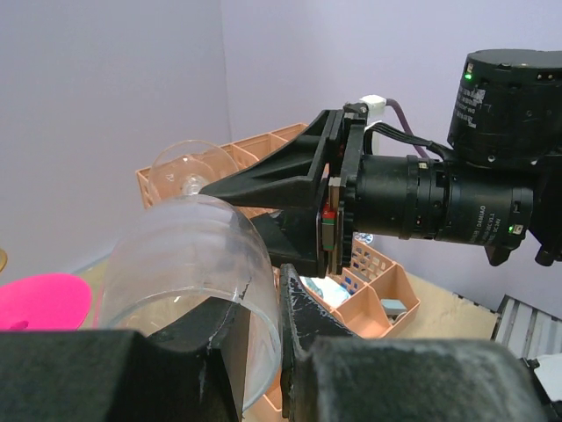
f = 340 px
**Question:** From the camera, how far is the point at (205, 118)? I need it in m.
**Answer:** about 0.857 metres

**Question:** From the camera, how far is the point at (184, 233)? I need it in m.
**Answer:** about 0.135 metres

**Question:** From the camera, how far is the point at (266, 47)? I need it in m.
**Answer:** about 0.750 metres

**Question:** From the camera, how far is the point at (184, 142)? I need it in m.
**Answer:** about 0.826 metres

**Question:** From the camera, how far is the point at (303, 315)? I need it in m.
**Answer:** about 0.089 metres

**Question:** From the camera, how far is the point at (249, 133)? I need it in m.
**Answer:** about 0.897 metres

